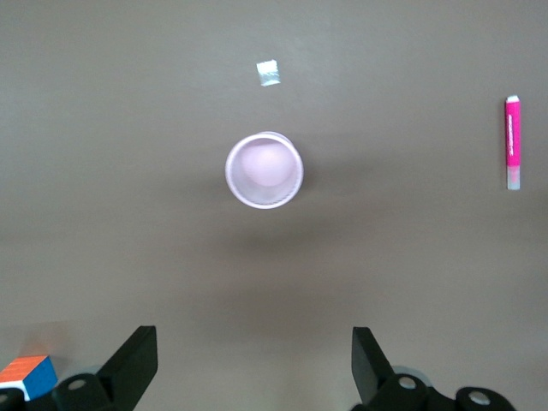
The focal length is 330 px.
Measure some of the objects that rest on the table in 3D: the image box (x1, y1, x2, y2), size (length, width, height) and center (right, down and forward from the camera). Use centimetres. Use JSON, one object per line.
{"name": "white plastic cup", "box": [225, 131, 303, 209], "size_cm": [9.0, 8.8, 8.8], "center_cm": [-1.0, -5.0, 44.2]}

